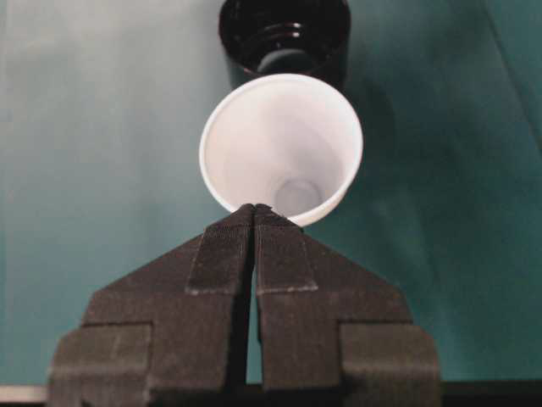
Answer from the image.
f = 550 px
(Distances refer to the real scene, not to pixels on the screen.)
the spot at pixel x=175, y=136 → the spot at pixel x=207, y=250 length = 270 mm.
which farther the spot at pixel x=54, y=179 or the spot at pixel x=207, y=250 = The spot at pixel x=54, y=179.
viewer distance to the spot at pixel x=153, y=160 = 365 mm.
